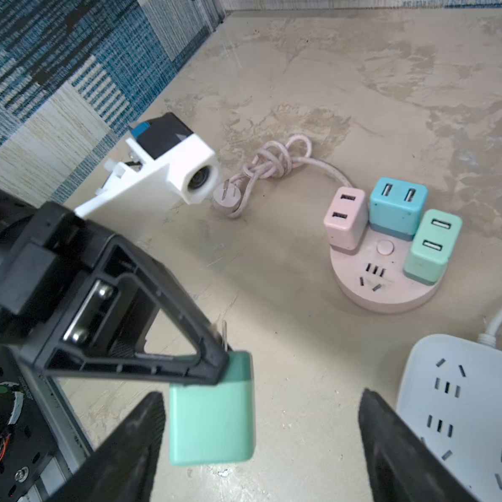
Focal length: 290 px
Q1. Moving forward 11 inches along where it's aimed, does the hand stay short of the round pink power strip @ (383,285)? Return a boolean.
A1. false

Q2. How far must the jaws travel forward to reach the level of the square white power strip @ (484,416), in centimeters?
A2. 6.0 centimeters

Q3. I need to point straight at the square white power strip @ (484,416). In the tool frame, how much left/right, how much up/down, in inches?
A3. 5.9 inches to the right, 3.6 inches down

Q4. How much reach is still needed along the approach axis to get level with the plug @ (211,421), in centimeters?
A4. 2.5 centimeters

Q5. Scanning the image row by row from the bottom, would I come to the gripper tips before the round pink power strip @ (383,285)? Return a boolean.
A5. true

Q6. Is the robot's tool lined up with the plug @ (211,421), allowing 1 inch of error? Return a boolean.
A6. false

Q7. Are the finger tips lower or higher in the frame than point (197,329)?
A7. lower

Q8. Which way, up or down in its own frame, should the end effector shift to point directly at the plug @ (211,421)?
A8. down

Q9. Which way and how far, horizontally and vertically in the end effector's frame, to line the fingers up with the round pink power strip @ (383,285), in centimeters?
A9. 10.9 centimeters to the right, 5.1 centimeters down

